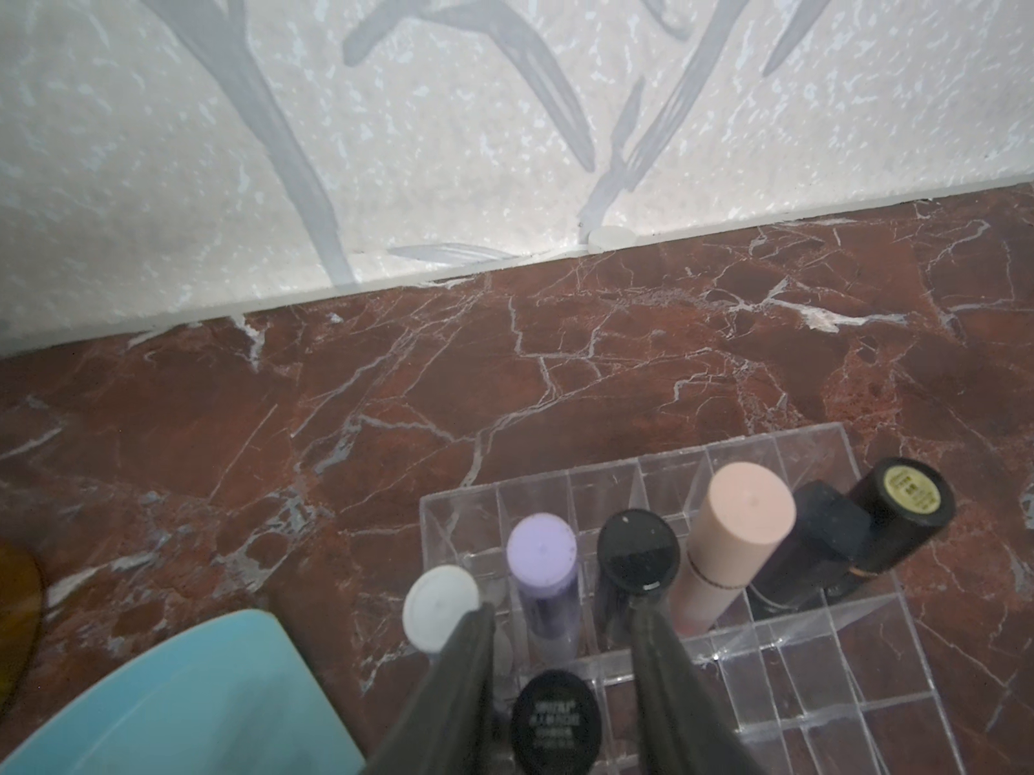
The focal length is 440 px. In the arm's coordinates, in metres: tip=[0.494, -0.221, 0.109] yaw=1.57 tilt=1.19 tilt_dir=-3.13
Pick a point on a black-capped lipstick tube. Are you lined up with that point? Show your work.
Black-capped lipstick tube: pixel (555, 721)
Going straight down, the gripper lands at: (570, 700)
Offset right in the image: about -0.001 m
Offset up in the image: about -0.015 m
Image right, in the arm's axes = (cos(yaw), sin(yaw)) = (cos(1.57), sin(1.57)) = (0.001, 1.000)
Image up, in the arm's axes = (-sin(yaw), cos(yaw)) = (-1.000, 0.001)
Move = offset right * image right + offset up * image up = -0.001 * (0.001, 1.000) + (-0.015) * (-1.000, 0.001) = (0.015, -0.001) m
Goal = tip + move = (0.494, -0.221) + (0.015, -0.001) = (0.509, -0.222) m
Distance to move = sqrt(0.015^2 + (-0.001)^2) = 0.015 m
Lined up (within 0.02 m)? 0.015 < 0.02, so yes
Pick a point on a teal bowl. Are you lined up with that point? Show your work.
Teal bowl: pixel (177, 705)
Going straight down, the gripper lands at: (570, 700)
Offset right in the image: about -0.153 m
Offset up in the image: about -0.002 m
Image right, in the arm's axes = (cos(yaw), sin(yaw)) = (cos(1.57), sin(1.57)) = (0.001, 1.000)
Image up, in the arm's axes = (-sin(yaw), cos(yaw)) = (-1.000, 0.001)
Move = offset right * image right + offset up * image up = -0.153 * (0.001, 1.000) + (-0.002) * (-1.000, 0.001) = (0.002, -0.153) m
Goal = tip + move = (0.494, -0.221) + (0.002, -0.153) = (0.496, -0.374) m
Distance to move = sqrt(0.002^2 + (-0.153)^2) = 0.153 m
Lined up (within 0.02 m)? 0.153 >= 0.02, so no
